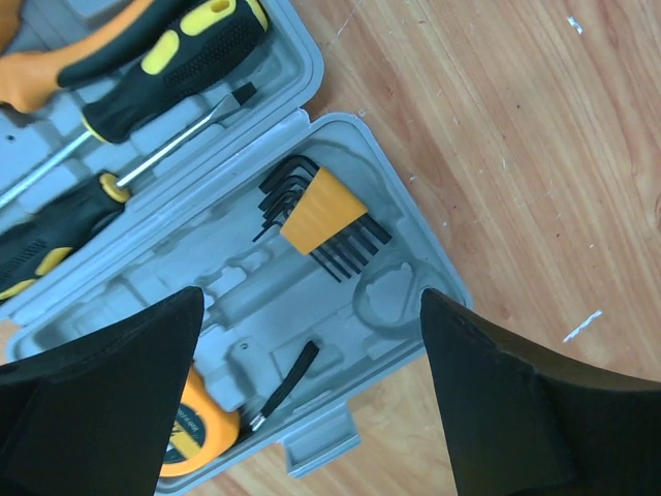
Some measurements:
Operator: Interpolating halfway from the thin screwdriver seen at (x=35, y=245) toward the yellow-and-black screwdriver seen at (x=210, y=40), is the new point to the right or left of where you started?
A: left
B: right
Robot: B: right
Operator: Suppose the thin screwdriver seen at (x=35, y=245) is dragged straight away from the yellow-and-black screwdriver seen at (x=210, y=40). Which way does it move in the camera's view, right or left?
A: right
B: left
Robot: B: left
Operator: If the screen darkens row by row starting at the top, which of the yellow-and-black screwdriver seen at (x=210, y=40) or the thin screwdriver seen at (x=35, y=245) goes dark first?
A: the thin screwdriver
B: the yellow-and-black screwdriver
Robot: B: the yellow-and-black screwdriver
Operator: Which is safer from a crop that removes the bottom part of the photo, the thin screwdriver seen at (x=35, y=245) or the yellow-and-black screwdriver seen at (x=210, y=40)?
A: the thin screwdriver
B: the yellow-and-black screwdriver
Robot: B: the yellow-and-black screwdriver
